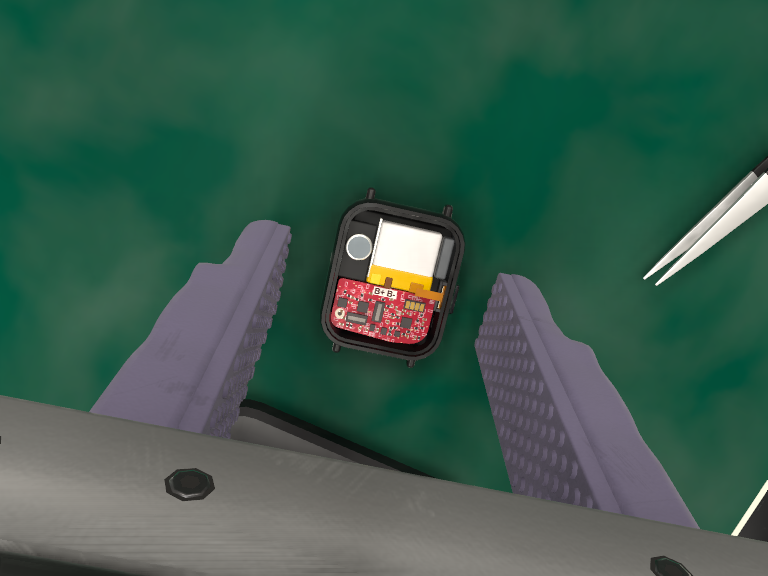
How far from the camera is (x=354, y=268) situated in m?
0.193

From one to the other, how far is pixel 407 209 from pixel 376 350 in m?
0.042

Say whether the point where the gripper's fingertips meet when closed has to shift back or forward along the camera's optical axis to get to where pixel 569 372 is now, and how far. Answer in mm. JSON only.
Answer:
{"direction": "back", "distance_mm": 52}

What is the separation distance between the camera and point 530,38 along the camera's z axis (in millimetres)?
188

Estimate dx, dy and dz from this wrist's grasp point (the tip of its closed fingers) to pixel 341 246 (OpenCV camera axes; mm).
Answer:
(-13, -12, 4)

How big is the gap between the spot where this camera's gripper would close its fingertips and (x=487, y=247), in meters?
0.036

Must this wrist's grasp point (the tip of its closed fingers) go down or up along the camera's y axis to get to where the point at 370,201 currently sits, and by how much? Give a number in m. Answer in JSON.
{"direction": "up", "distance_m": 0.024}

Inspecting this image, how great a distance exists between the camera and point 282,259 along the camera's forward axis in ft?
0.544

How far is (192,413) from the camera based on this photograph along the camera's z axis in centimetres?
9.5

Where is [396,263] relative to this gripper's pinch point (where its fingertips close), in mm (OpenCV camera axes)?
(3, -7, 7)

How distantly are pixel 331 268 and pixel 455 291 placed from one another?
0.119 feet

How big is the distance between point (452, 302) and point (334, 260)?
36 millimetres

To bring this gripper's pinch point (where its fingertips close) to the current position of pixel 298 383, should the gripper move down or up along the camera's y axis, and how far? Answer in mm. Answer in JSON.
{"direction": "down", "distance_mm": 29}

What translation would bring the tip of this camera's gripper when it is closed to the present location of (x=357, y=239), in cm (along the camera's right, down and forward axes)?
(-0.8, -1.4, 0.4)

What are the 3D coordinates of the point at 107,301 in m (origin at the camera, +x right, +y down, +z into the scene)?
(-0.082, 0.004, 0.200)

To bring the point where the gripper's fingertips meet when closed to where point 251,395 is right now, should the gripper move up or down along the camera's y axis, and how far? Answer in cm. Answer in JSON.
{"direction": "down", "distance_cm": 3.3}

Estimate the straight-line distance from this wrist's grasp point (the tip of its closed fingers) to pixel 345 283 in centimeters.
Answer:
1.4

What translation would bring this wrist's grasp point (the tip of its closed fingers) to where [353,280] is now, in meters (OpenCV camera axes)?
(-0.009, -0.002, 0.008)

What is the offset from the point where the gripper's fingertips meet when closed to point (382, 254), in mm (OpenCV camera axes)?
(-1, -10, 6)

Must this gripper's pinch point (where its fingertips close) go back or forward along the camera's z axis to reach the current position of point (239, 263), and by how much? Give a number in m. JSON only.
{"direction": "back", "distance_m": 0.040}
